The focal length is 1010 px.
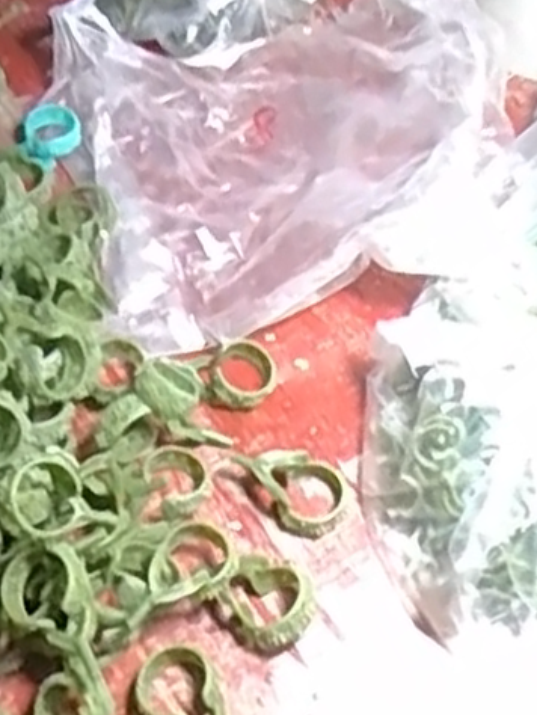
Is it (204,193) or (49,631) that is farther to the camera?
(204,193)

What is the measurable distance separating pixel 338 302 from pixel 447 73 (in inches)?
3.76

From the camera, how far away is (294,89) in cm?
41.7

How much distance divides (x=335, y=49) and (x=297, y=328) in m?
0.127

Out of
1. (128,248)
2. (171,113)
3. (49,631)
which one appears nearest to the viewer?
(49,631)

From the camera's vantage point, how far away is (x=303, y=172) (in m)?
0.389

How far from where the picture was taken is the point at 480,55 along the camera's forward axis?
37.5cm

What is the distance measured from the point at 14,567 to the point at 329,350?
5.29 inches

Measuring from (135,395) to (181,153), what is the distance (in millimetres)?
120

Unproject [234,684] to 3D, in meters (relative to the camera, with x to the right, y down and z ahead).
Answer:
(-0.010, 0.093, 0.301)

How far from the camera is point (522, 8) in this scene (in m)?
0.400

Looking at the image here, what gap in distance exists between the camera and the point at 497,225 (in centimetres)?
33.9

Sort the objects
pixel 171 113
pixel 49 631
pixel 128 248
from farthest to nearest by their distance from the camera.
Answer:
pixel 171 113, pixel 128 248, pixel 49 631

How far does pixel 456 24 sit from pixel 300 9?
0.244ft

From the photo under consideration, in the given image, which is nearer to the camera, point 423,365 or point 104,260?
point 423,365

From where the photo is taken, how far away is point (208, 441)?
33.9 cm

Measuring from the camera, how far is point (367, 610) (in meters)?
0.313

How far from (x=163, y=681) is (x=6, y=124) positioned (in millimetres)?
243

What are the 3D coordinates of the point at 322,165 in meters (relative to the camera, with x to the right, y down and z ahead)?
(0.021, -0.075, 0.388)

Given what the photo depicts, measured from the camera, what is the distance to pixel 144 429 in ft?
1.106

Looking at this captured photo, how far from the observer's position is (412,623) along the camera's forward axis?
1.022 ft

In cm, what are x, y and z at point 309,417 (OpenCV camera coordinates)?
(1.4, 2.0, 34.5)

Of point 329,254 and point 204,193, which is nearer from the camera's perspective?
point 329,254
